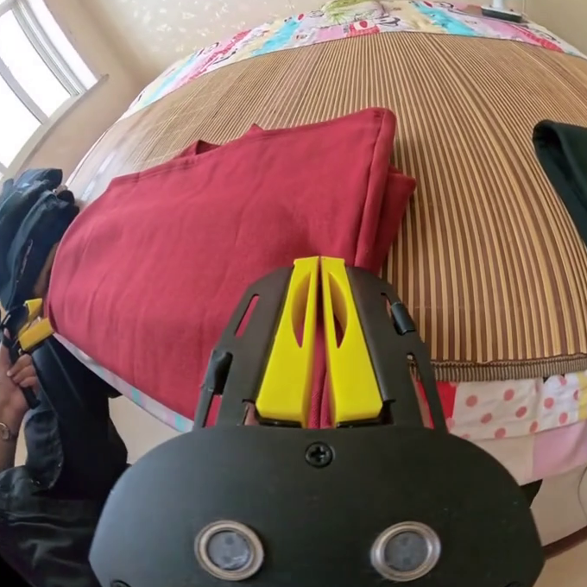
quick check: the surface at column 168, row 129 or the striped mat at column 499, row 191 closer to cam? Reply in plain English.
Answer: The striped mat at column 499, row 191 is the nearer one.
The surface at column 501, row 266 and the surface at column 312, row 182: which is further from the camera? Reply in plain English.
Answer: It would be the surface at column 312, row 182.
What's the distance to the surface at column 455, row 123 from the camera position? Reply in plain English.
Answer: Estimated at 24.6 centimeters.
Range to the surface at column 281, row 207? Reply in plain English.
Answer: About 25.2 centimeters from the camera.
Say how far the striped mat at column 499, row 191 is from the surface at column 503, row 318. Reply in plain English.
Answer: approx 15.4 centimeters
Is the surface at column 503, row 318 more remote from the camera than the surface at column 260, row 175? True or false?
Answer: false
